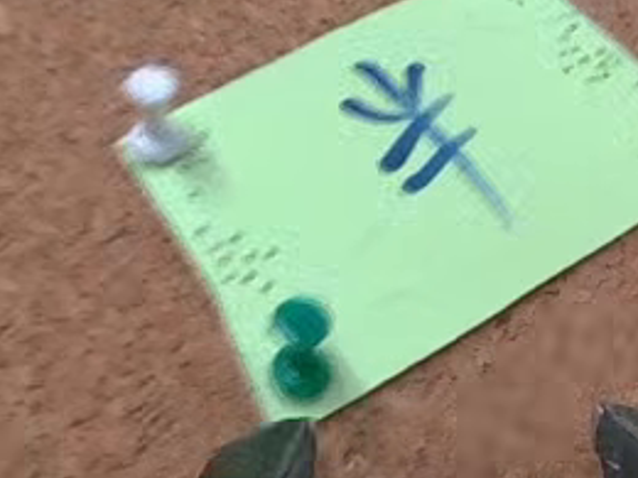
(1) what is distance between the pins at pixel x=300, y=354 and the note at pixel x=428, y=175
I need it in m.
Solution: 0.037
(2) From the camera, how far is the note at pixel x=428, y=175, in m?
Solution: 0.140
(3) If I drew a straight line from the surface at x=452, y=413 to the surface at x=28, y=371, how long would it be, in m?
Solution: 0.054
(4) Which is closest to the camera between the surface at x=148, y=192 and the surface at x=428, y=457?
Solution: surface at x=428, y=457
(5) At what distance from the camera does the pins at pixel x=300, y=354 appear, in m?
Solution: 0.118
